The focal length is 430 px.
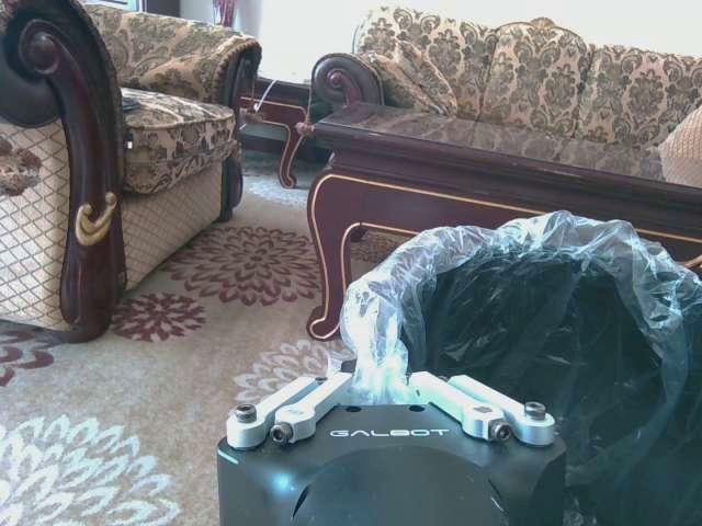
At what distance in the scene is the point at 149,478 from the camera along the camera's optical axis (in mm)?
652

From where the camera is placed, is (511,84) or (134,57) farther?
(511,84)

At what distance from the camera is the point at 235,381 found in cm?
87.0

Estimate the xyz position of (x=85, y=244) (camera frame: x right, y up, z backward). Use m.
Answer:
(-0.505, 0.047, -0.807)

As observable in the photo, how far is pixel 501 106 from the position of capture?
2.333 meters

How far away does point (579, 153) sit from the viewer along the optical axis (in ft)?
3.299

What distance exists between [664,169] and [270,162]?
6.755 ft

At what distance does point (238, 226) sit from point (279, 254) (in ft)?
0.895

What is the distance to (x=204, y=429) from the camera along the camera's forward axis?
29.55 inches

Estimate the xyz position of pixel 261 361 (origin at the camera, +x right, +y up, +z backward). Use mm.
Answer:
(-199, -199, -939)

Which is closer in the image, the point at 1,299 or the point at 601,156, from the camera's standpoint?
the point at 1,299

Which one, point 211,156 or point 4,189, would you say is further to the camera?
point 211,156

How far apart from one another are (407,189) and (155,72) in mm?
938

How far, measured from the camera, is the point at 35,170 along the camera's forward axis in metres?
0.604

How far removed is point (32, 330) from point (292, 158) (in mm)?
1417

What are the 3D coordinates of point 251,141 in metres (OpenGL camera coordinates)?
(-0.644, 0.814, -2.741)

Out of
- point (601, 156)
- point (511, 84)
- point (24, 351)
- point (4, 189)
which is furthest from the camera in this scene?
point (511, 84)

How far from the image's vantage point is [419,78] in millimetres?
1922

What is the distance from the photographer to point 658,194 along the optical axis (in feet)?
2.654

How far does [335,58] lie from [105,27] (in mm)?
860

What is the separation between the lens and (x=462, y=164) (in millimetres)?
826

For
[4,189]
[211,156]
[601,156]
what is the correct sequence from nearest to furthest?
[4,189] < [601,156] < [211,156]

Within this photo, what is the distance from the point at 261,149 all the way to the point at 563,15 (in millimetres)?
1927
